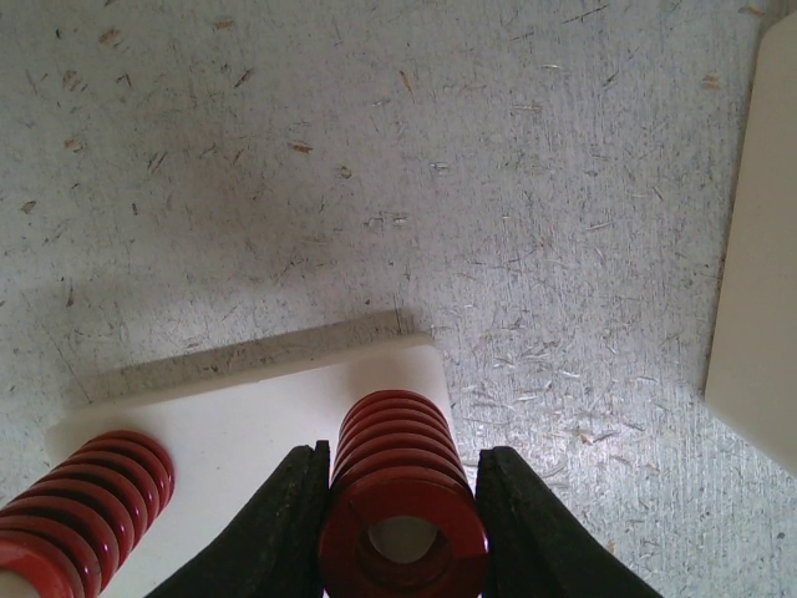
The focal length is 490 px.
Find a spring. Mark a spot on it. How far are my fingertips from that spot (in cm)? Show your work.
Where the fingertips would meet: at (409, 475), depth ~ 9.5 cm
Spring: at (72, 528), depth ~ 10.5 cm
Forward = object depth - fingertip depth = 10.5 - 9.5 = 1.0 cm
Right of the fingertips ~ -7.3 cm
Down from the fingertips ~ 1.5 cm
Distance = sqrt(forward**2 + right**2 + down**2) = sqrt(1.0**2 + (-7.3)**2 + 1.5**2) = 7.5 cm
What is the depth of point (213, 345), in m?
0.155
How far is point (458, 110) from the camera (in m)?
0.151
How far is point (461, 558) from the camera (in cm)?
8.4
